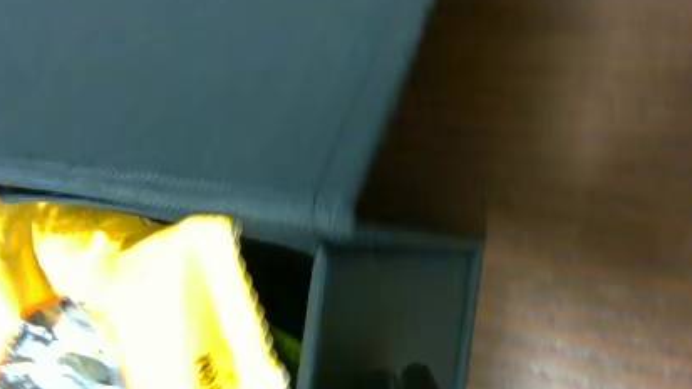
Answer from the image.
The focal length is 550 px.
distance from the surface at (17, 238) to the surface at (679, 141) is roughly 17.5 cm
From the lens, the surface at (46, 14) is about 14.8 cm away.
The 3D distance between the surface at (210, 25) and the surface at (46, 14) comes to 5.6 cm.
Of the surface at (5, 347) and the surface at (679, 141), the more distant from the viewpoint is the surface at (5, 347).
Between the surface at (210, 25) and the surface at (54, 342), the one lying at greater depth is the surface at (54, 342).
The picture puts the surface at (411, 222) at a depth of 15.7 cm.
The surface at (17, 238) appears at a camera distance of 15.4 cm.
